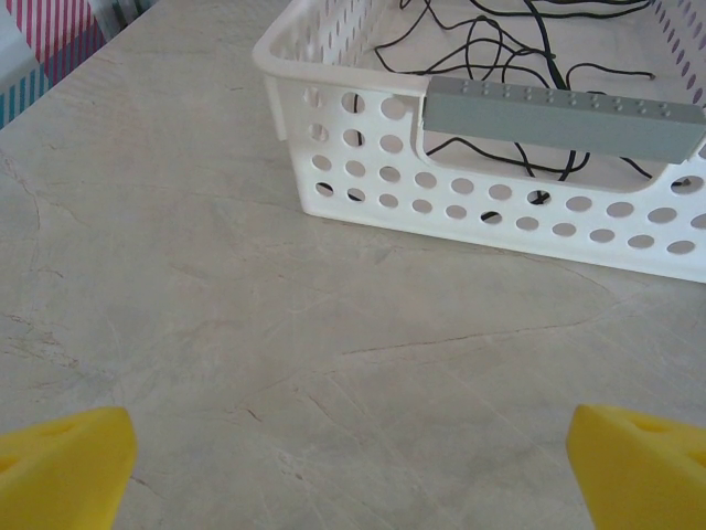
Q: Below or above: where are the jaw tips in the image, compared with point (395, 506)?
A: Above
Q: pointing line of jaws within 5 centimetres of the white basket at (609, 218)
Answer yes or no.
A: No
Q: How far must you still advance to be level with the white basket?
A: About 8.8 centimetres
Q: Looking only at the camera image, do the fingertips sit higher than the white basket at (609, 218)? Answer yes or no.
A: No
